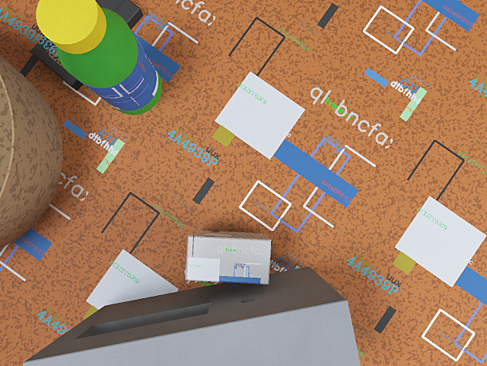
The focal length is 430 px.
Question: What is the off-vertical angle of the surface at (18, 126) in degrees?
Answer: 1

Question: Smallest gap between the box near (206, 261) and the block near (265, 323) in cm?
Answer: 0.4

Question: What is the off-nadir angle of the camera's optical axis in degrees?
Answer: 3

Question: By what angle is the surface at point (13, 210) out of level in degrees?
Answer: 87

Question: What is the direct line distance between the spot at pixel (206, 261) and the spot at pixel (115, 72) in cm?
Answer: 12.2

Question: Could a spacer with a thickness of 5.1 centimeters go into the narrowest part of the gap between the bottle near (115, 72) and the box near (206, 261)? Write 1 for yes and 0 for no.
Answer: 1

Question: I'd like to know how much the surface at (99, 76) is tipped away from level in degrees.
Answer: 71

